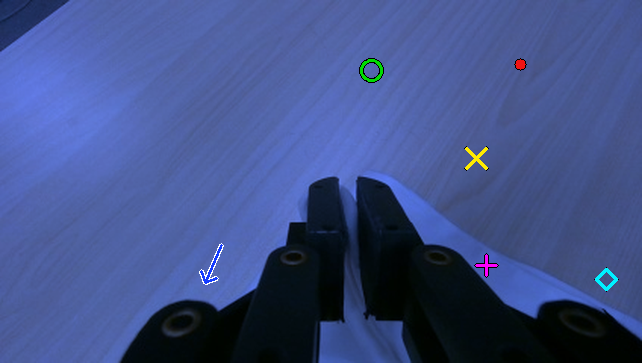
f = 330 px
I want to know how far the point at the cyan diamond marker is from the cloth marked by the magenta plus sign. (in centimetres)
7.0
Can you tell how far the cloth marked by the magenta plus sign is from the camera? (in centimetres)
19.0
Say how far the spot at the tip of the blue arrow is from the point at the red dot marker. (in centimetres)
27.0
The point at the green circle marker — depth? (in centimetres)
24.6
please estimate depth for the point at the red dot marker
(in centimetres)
24.6
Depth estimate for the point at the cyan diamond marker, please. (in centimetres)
19.0
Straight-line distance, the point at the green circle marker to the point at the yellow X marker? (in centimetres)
9.8
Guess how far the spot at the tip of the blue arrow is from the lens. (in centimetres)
19.4
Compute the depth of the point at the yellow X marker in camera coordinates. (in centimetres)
21.8
